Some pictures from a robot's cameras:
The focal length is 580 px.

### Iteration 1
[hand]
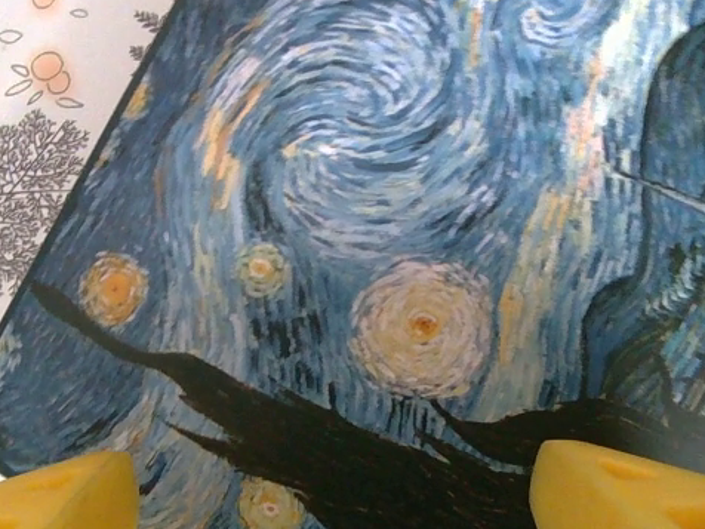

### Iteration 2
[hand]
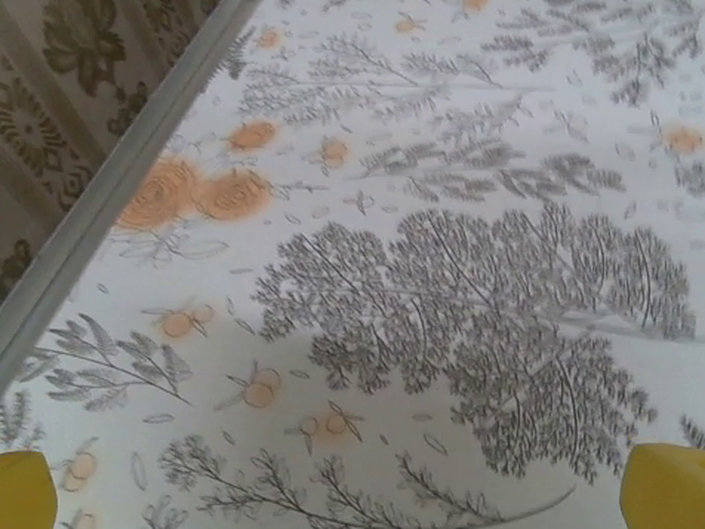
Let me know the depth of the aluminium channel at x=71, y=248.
278 mm
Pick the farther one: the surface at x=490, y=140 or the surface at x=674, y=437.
The surface at x=490, y=140
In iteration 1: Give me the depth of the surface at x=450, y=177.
103 mm
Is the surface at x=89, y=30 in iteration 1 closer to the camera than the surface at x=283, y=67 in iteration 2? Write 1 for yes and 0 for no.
1
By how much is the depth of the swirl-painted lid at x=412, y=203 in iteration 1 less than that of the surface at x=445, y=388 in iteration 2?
91 mm
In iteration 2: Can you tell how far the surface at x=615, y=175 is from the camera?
235 mm
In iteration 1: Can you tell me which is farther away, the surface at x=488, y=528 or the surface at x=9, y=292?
The surface at x=9, y=292
